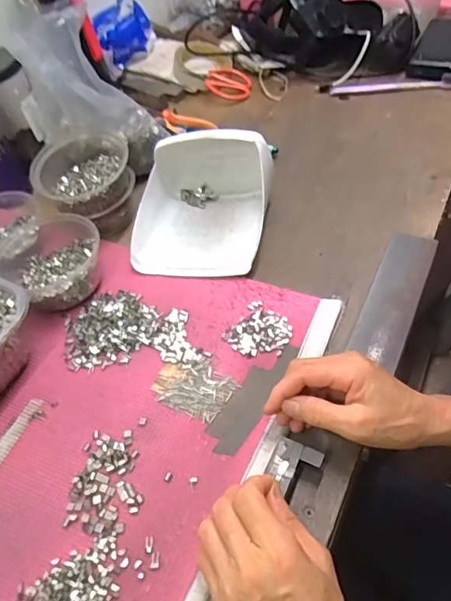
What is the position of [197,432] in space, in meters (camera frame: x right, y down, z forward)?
(-0.024, 0.117, 0.421)

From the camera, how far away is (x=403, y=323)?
0.466m

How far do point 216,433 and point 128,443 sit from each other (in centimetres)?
8.0

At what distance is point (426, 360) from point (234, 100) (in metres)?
0.736

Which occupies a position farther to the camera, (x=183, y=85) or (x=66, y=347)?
(x=183, y=85)

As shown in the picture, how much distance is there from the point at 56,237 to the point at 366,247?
37.0 cm

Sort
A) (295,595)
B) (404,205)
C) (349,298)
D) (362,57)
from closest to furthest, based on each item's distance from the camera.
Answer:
(295,595) → (349,298) → (404,205) → (362,57)

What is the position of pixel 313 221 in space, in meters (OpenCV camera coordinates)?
(0.107, -0.095, 0.582)

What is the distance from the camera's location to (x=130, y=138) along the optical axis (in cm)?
63.4

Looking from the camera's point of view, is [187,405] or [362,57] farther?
[362,57]

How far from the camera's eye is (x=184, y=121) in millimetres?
734

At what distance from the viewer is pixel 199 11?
3.007 ft

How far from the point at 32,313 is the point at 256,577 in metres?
0.370

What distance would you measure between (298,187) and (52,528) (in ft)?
1.539

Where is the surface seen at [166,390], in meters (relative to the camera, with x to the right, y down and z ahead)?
(-0.055, 0.085, 0.452)

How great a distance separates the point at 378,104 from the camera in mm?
718

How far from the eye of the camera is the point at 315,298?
0.493 metres

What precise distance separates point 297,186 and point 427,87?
283mm

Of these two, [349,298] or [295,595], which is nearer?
[295,595]

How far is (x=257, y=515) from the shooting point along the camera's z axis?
307 mm

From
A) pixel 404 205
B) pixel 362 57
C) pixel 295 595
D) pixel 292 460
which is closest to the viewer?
pixel 295 595

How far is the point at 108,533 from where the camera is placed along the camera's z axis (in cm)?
37.7

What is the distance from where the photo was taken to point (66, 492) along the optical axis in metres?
0.404
